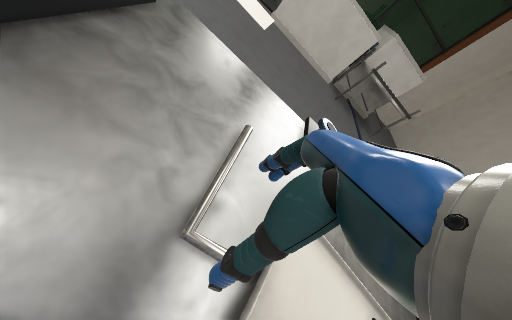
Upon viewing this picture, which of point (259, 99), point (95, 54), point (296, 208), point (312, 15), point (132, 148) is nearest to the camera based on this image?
point (296, 208)

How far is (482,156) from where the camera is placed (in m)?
4.64

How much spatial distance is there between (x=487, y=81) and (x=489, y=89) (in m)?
0.36

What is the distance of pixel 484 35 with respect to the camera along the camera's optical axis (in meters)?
4.94

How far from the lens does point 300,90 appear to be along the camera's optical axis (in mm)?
3071

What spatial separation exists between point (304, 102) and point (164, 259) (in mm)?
3078

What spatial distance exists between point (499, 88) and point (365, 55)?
179.77 inches

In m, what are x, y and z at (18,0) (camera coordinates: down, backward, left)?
(-0.151, -0.171, 0.224)

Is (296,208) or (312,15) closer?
(296,208)

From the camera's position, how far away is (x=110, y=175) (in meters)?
0.17

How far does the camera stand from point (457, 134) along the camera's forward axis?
539.9 cm

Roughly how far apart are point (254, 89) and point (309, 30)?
4.48 metres

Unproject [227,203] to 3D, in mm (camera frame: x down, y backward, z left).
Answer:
(57, -238, 37)

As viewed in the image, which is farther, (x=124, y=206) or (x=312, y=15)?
(x=312, y=15)

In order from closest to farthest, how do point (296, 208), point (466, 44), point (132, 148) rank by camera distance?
point (296, 208)
point (132, 148)
point (466, 44)

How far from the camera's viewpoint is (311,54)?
13.661 ft

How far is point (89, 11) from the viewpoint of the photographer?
0.781 ft

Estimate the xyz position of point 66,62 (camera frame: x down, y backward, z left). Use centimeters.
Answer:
(-10.4, -19.3, 20.2)

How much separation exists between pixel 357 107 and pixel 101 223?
5.97 m

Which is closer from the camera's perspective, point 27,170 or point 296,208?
point 296,208

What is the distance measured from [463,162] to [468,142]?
685 millimetres

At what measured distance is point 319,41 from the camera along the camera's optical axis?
12.988 ft

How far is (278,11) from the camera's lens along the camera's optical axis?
148.99 inches
